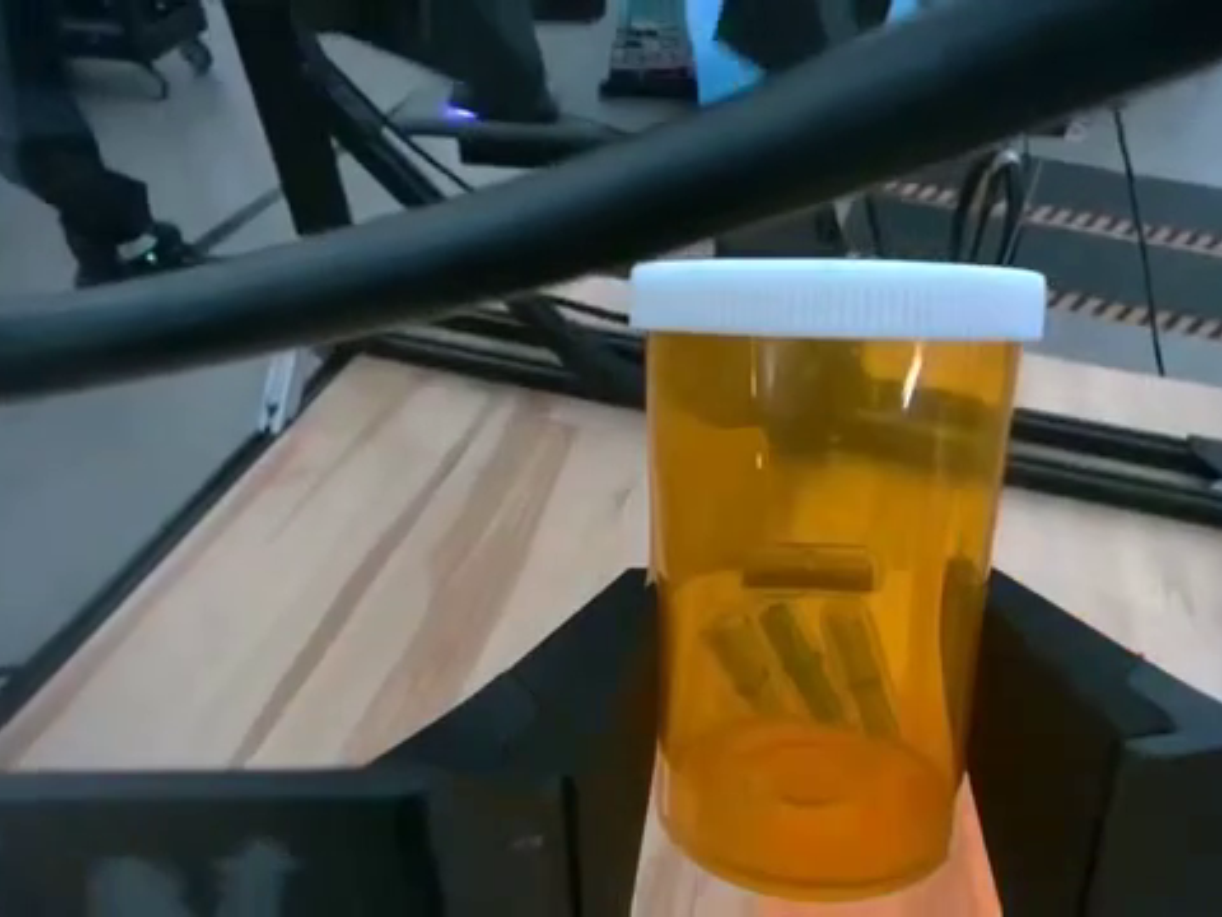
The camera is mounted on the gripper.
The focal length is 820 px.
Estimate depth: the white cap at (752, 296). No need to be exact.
The depth is 8 cm.
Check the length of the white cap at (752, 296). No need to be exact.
My estimate is 4 cm.
